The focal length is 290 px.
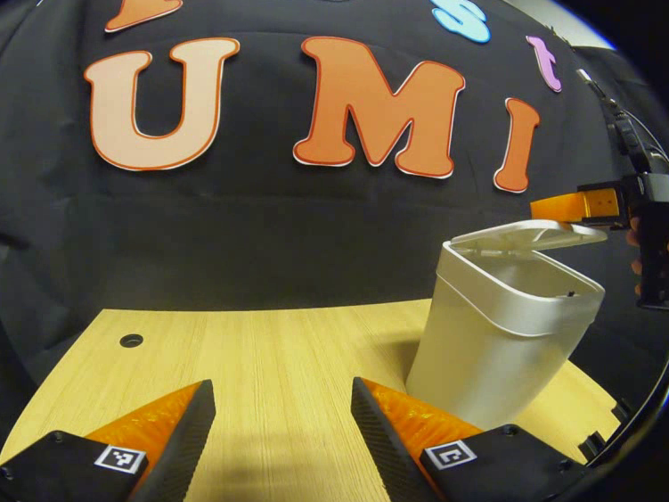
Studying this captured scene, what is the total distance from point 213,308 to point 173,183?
336 millimetres

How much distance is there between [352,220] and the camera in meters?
0.597

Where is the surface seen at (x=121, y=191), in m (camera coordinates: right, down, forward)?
(-0.405, -0.141, 0.430)

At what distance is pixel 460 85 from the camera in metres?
0.511

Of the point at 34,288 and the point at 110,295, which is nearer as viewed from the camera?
the point at 34,288

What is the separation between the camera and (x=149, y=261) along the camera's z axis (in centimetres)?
51.1

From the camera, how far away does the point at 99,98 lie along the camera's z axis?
1.088ft

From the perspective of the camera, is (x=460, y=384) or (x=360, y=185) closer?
(x=460, y=384)

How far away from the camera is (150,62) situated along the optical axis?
34.0cm

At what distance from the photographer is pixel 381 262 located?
671 millimetres

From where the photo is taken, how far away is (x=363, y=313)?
27.01 inches

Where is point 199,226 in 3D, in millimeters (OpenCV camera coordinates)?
(-264, -59, 513)

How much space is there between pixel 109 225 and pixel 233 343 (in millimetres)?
387

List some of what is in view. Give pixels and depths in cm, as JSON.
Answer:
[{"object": "tabletop", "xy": [278, 364], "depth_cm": 48.2}, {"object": "garbage bin", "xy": [503, 329], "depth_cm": 25.8}]

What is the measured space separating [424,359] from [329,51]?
636 millimetres

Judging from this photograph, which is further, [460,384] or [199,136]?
[199,136]

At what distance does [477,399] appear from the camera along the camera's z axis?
10.69 inches

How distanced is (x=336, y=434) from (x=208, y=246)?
0.460 m
